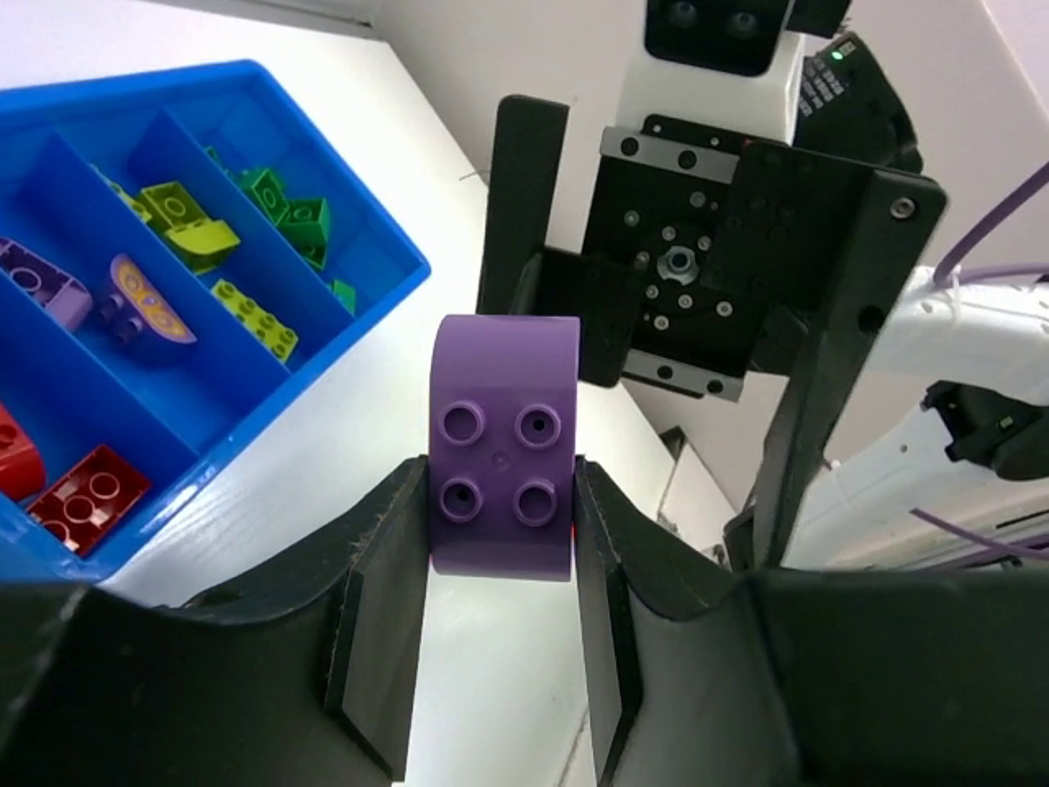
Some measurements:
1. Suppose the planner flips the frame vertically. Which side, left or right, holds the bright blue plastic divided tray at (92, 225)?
Left
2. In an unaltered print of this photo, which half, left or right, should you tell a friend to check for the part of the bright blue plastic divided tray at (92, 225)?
Left
